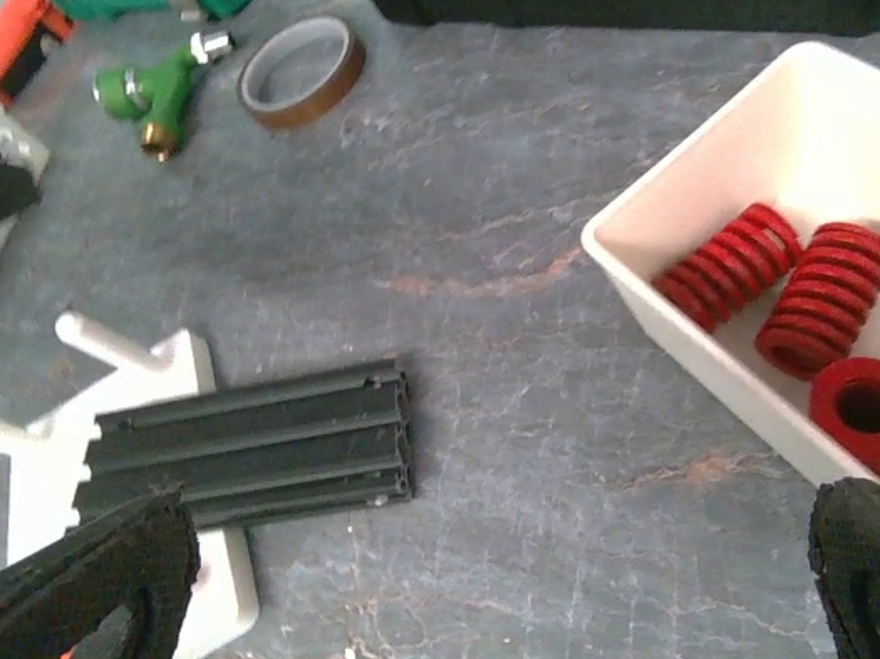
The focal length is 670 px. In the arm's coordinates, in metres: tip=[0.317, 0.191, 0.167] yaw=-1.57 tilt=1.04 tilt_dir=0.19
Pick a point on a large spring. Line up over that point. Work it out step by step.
Large spring: pixel (823, 307)
Going straight down, the gripper lands at: (631, 639)
Error right in the picture: about 0.081 m
Error up in the picture: about 0.096 m
Picture right, in the arm's axes = (cos(yaw), sin(yaw)) = (cos(-1.57), sin(-1.57)) = (0.001, -1.000)
Picture up, in the arm's axes = (-sin(yaw), cos(yaw)) = (1.000, 0.001)
Move = error right * picture right + error up * picture up = 0.081 * (0.001, -1.000) + 0.096 * (1.000, 0.001) = (0.096, -0.081) m
New position = tip + move = (0.317, 0.191) + (0.096, -0.081) = (0.413, 0.110) m
Distance to move = sqrt(0.096^2 + (-0.081)^2) = 0.126 m
Lined up to begin with (within 0.02 m)? 0.126 >= 0.02, so no
